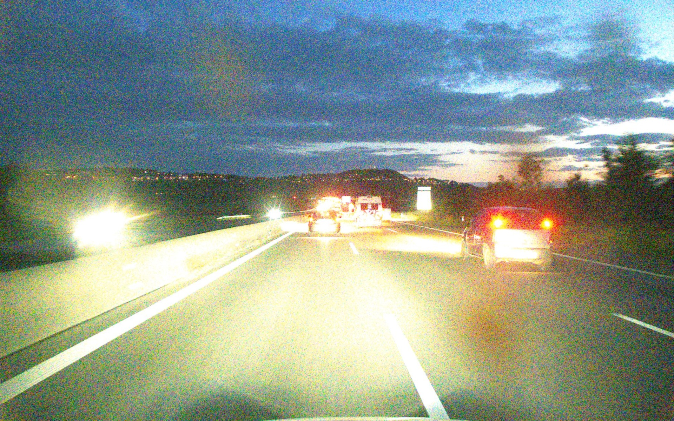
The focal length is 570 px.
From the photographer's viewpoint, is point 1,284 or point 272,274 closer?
point 1,284

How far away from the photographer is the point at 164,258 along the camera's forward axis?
11733mm

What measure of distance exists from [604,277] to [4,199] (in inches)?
1866

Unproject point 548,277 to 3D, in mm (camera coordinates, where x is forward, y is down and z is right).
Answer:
(13349, 1581, 4855)

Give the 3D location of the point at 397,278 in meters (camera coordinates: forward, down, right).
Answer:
(12.98, 1.55, 1.25)

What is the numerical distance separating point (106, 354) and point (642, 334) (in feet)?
21.0

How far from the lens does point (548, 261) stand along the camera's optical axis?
44.2ft

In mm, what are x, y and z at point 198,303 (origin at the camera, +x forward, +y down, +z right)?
(9255, 1506, -2345)

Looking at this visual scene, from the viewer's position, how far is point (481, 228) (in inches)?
625

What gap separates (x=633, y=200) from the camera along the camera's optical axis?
32172mm

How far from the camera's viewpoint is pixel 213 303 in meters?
9.29

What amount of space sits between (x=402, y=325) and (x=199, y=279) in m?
6.24

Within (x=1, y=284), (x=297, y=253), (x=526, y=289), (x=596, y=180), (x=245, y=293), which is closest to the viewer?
(x=1, y=284)

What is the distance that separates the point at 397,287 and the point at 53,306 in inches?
253

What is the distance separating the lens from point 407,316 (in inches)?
321

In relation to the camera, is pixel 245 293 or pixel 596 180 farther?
pixel 596 180

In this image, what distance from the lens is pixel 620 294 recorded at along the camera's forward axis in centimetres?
1061

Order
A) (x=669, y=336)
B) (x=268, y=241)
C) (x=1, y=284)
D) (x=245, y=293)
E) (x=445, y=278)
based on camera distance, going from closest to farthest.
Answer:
(x=1, y=284), (x=669, y=336), (x=245, y=293), (x=445, y=278), (x=268, y=241)

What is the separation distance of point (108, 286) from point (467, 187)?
69.8 m

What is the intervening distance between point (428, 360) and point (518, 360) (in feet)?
3.08

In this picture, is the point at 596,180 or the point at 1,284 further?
the point at 596,180

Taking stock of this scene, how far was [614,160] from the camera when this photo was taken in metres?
33.3

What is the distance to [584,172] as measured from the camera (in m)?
40.4
